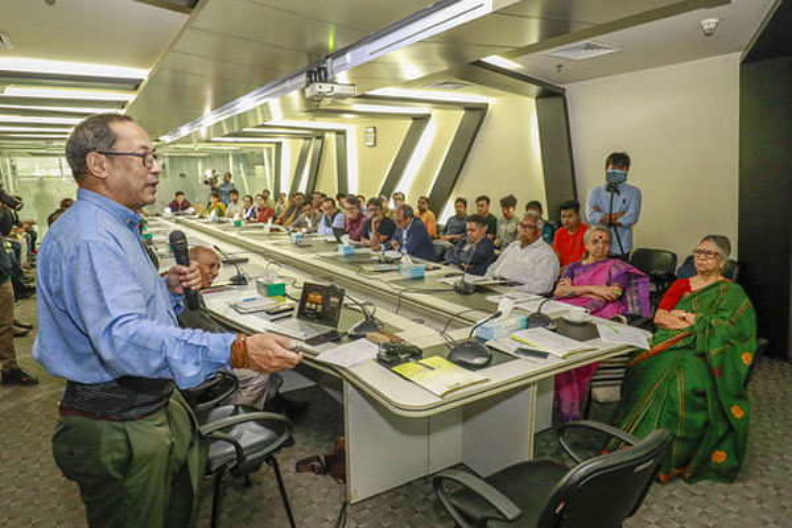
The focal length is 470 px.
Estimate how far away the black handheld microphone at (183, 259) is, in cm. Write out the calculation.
Edges: (175, 230), (192, 310)
True size parallel to the image plane ~ 30.3 cm
Size in pixels = sqrt((192 - 175)**2 + (310 - 230)**2) = 82 px
Distance from the camera = focal length * true size / size in pixels = 470 * 30.3 / 82 = 173.7 cm
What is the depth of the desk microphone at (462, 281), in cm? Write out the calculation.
Edges: (465, 244), (471, 293)
True size parallel to the image plane ~ 31.5 cm
Size in pixels = sqrt((471 - 465)**2 + (293 - 244)**2) = 49 px
Distance from the camera = focal length * true size / size in pixels = 470 * 31.5 / 49 = 302.1 cm
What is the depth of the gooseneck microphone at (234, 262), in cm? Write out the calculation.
Edges: (215, 245), (233, 285)
True size parallel to the image plane ~ 32.0 cm
Size in pixels = sqrt((233 - 215)**2 + (285 - 245)**2) = 44 px
Distance from the camera = focal length * true size / size in pixels = 470 * 32.0 / 44 = 341.8 cm
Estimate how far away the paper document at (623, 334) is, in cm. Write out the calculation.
Edges: (597, 328), (651, 339)
True size parallel to the image plane ~ 25.4 cm
Size in pixels = sqrt((651 - 597)**2 + (339 - 328)**2) = 55 px
Distance from the camera = focal length * true size / size in pixels = 470 * 25.4 / 55 = 217.1 cm
